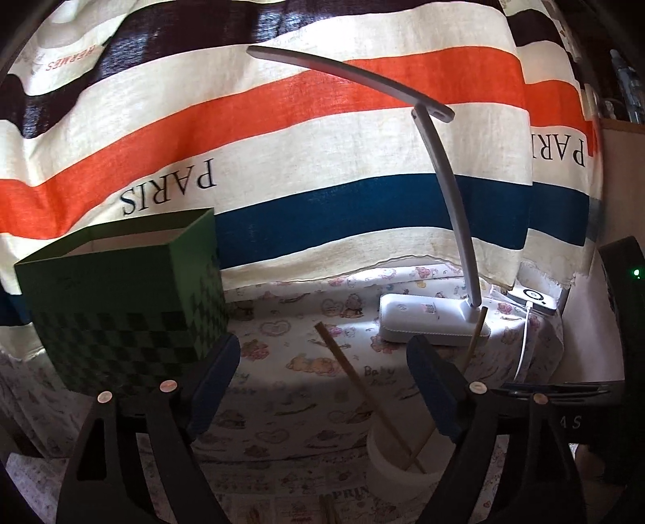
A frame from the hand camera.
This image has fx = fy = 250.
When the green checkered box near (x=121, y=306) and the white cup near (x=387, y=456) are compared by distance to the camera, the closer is the green checkered box.
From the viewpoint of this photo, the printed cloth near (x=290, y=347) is 0.236 m away.
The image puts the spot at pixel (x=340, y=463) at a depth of 0.230 m.
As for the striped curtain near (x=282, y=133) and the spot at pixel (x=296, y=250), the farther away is the spot at pixel (x=296, y=250).
